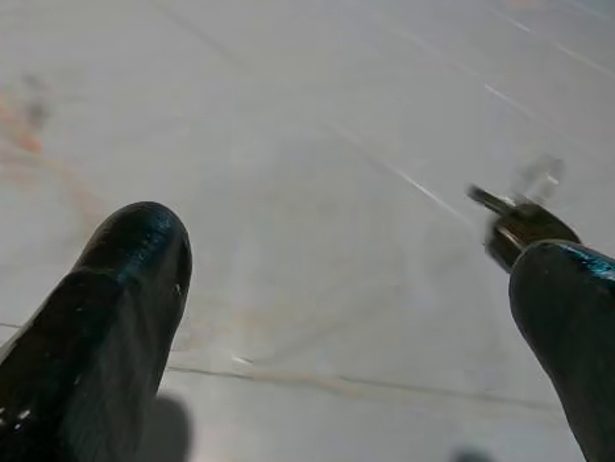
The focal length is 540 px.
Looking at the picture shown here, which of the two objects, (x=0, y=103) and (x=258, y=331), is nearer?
(x=258, y=331)

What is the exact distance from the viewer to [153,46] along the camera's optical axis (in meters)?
0.261

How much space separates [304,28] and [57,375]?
0.934 feet

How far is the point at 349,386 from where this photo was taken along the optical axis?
155 millimetres

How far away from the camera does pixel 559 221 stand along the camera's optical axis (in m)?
0.211

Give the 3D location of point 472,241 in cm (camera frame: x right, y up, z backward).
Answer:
(6.4, -0.4, -20.7)

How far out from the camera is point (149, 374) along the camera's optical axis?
8.3cm

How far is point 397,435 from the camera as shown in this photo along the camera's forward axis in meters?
0.147

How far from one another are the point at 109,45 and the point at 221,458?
20.0 cm

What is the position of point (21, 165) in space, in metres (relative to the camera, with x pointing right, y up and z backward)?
(-0.100, 0.023, -0.190)

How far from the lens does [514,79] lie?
320 mm

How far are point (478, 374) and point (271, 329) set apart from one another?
0.215ft

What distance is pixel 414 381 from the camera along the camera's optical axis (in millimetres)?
160

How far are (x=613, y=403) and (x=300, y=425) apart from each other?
88 millimetres

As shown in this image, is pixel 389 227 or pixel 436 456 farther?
pixel 389 227

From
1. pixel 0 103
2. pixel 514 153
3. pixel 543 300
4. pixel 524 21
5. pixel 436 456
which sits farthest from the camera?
pixel 524 21

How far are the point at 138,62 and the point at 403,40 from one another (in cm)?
16.3

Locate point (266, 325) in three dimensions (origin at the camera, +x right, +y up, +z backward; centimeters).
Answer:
(-1.2, -2.9, -16.3)

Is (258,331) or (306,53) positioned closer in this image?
(258,331)

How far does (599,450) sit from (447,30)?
0.324 metres

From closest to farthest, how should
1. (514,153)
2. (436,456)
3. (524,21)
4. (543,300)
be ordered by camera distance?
(543,300)
(436,456)
(514,153)
(524,21)

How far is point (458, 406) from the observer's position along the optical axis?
0.157m

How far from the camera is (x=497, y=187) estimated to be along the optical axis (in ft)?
0.768
